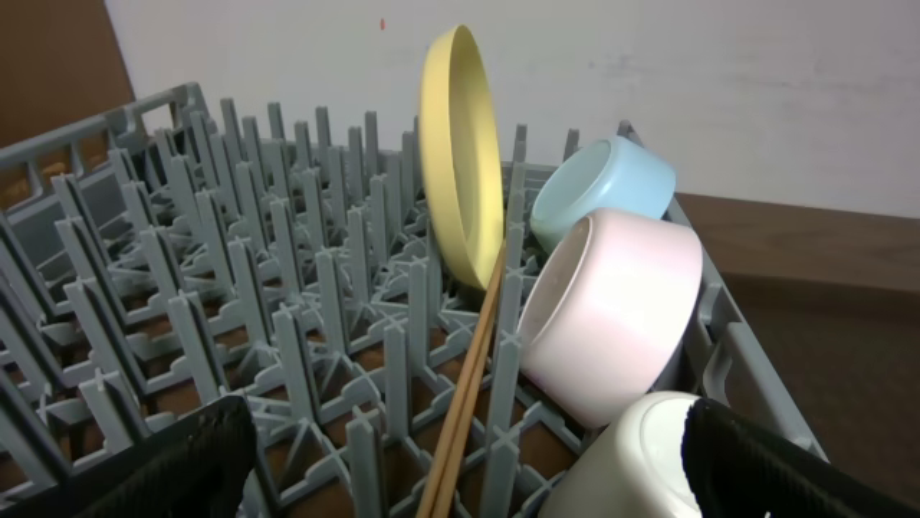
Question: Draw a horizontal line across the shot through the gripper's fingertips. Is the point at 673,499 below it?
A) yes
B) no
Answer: A) yes

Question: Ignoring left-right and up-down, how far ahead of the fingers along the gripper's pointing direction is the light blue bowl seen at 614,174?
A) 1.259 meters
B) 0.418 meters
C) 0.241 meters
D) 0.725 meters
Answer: C) 0.241 meters

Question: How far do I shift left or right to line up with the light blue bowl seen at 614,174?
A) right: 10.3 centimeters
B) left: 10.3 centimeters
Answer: A) right: 10.3 centimeters

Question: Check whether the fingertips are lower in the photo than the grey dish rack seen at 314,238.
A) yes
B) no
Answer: A) yes

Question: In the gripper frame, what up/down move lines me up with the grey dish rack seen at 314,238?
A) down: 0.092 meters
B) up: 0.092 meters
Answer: A) down: 0.092 meters

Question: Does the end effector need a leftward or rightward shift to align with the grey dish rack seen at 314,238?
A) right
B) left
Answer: B) left

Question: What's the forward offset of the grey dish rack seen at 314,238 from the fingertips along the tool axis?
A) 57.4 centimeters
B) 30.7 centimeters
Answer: B) 30.7 centimeters

